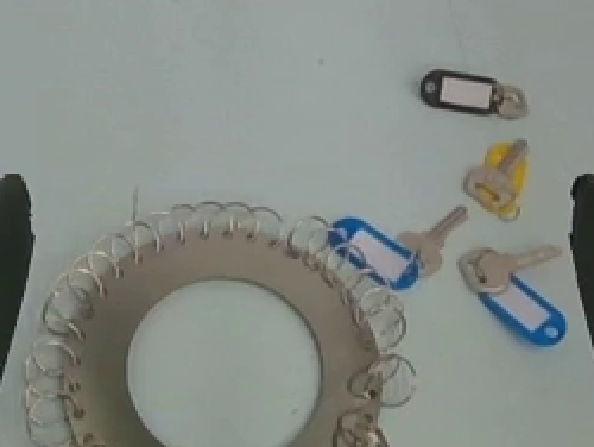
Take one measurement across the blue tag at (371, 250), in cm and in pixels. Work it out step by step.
Actual span ≈ 4.9 cm
Edges: (333, 224), (416, 280)
Span in pixels = √((416 − 333)² + (280 − 224)²) = 100 px
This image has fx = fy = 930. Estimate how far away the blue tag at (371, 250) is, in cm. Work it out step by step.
Distance from the camera = focal length × actual span ÷ span in pixels = 930 × 4.9 ÷ 100 = 45.6 cm
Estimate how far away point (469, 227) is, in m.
0.480
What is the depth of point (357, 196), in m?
0.480
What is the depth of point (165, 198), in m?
0.458
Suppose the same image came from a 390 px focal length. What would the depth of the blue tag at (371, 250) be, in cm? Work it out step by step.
Distance from the camera = focal length × actual span ÷ span in pixels = 390 × 4.9 ÷ 100 = 19.1 cm
